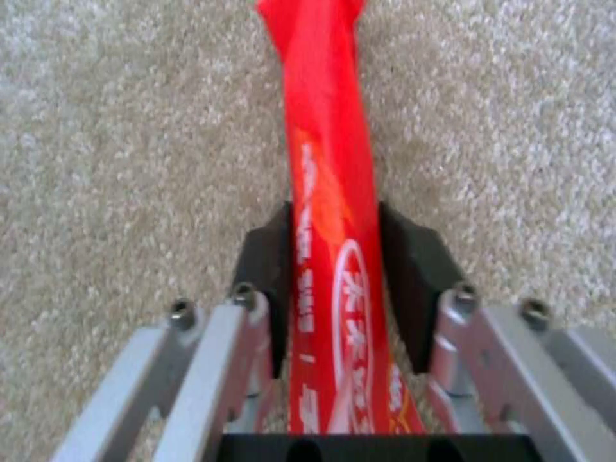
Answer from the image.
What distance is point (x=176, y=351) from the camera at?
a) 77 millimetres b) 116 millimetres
a
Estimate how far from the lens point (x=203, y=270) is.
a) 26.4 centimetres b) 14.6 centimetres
b
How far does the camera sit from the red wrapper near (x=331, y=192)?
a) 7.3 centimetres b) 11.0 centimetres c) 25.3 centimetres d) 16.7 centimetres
b
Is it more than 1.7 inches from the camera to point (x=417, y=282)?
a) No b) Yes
b
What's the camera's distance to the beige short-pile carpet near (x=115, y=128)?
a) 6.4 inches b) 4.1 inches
a
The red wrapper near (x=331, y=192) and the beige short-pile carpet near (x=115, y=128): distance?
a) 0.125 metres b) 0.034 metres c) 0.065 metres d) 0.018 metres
a
